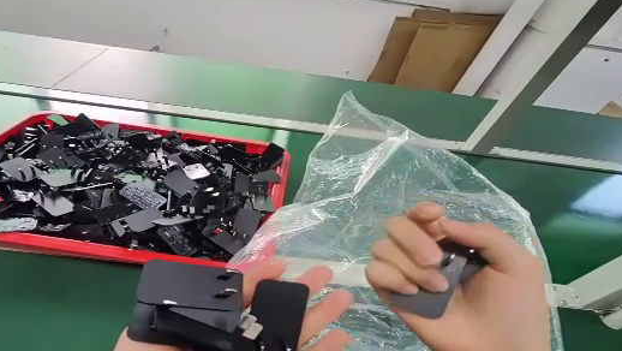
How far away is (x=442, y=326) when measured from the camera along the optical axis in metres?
0.208

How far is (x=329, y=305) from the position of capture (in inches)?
8.13

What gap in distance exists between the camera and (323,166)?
0.531 m

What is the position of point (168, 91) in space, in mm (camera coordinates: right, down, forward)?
(-549, -422, 1475)

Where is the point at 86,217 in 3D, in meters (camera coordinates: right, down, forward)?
(-0.254, 0.064, 0.412)

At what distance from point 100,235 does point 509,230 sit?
1.735 feet

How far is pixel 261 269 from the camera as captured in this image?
420 mm

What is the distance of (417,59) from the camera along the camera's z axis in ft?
6.925

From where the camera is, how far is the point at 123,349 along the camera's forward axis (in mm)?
160

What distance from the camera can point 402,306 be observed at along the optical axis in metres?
0.216

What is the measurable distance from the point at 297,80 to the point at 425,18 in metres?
0.767

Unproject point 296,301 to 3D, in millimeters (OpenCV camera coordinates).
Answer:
(-8, 87, 198)

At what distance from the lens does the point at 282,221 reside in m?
0.466

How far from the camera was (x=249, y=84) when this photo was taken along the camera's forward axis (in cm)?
173.9
